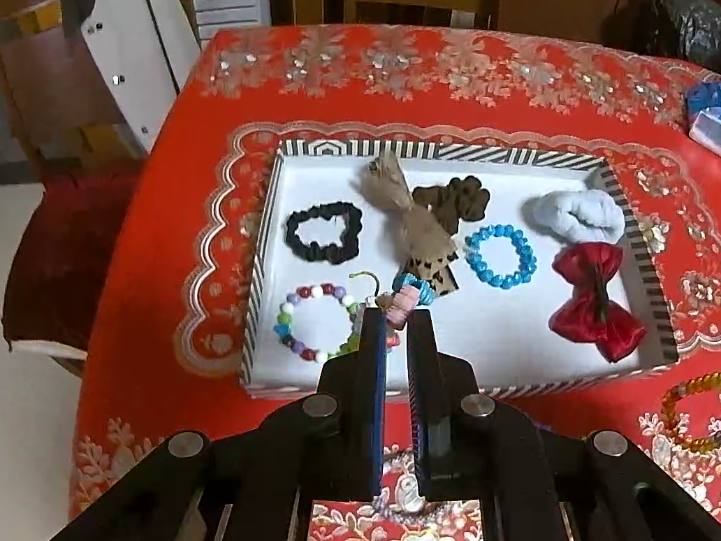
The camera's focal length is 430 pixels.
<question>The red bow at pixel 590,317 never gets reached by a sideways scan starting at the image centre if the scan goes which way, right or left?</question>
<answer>left</answer>
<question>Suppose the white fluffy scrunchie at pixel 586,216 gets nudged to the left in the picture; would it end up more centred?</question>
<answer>yes</answer>
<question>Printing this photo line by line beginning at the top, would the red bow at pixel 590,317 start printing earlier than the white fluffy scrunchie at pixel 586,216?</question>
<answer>no</answer>
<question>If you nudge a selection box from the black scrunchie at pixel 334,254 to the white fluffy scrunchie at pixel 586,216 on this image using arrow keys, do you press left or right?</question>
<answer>right</answer>
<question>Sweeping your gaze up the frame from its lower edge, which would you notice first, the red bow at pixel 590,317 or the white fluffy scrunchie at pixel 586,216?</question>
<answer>the red bow</answer>
